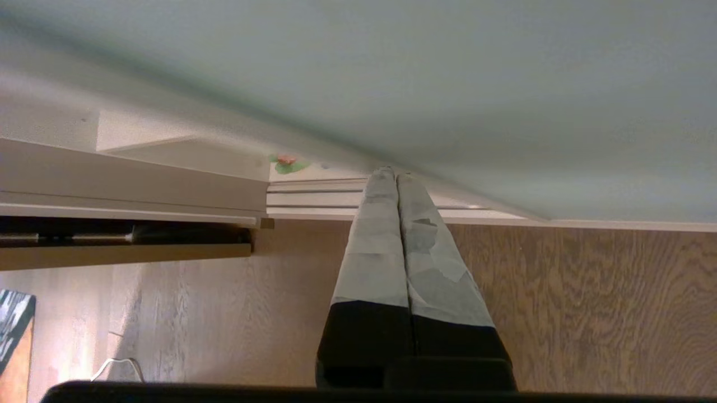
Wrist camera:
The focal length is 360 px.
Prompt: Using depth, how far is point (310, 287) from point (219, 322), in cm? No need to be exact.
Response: 44 cm

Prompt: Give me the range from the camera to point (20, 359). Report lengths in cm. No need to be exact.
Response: 246 cm

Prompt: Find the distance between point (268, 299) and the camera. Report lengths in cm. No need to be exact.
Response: 114 cm

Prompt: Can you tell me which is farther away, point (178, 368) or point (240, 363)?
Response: point (178, 368)

